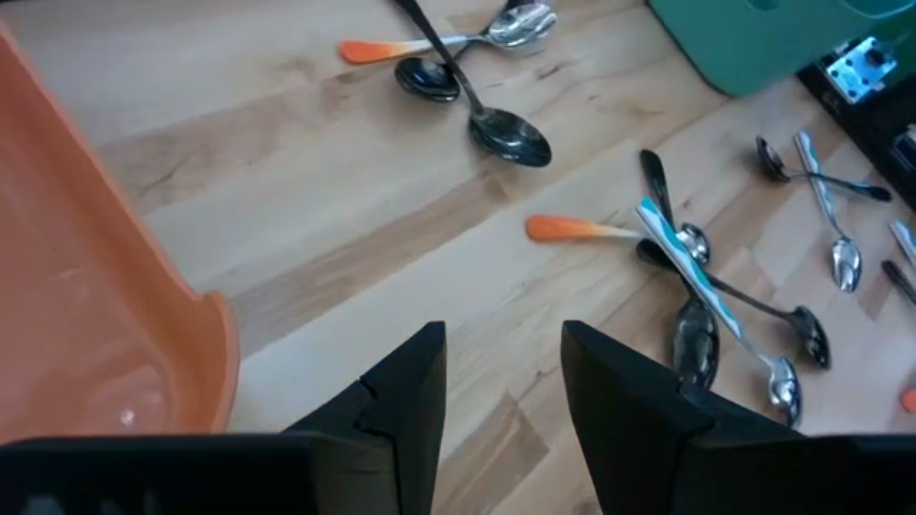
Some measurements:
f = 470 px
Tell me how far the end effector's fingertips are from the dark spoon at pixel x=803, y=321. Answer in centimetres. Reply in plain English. Distance from the fingertips to the dark spoon at pixel x=803, y=321: 35.9 cm.
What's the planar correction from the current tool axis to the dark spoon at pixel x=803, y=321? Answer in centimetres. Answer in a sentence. It's 25.6 cm right and 11.1 cm down in the gripper's frame.
